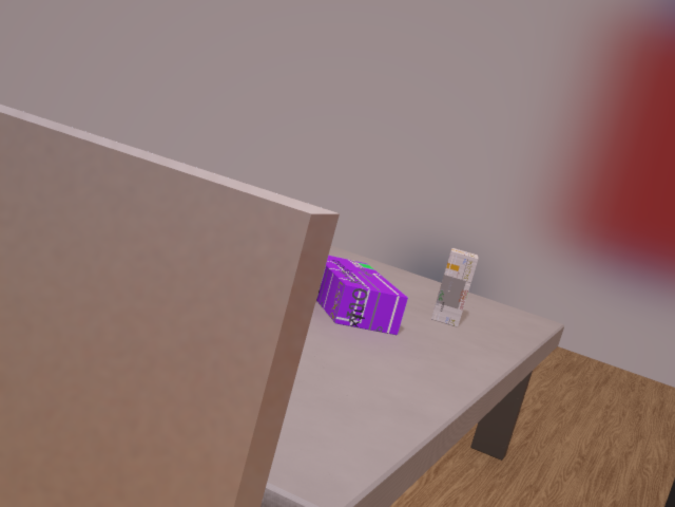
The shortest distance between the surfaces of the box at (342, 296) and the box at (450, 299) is 0.07 metres.
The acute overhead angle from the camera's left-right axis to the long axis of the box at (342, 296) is 75°.
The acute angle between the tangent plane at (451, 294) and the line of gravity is 0°.
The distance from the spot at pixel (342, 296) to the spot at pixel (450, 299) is 0.17 metres.
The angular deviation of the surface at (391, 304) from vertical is 0°.
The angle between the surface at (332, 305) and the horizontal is 90°.
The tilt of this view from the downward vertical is 81°.
